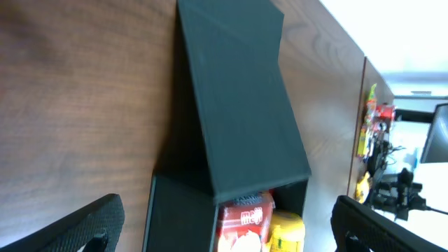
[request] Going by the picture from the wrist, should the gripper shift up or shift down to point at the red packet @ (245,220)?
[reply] down
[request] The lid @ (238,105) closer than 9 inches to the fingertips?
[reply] Yes.
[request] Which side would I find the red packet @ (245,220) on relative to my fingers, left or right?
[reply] right
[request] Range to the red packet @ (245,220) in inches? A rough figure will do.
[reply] 7
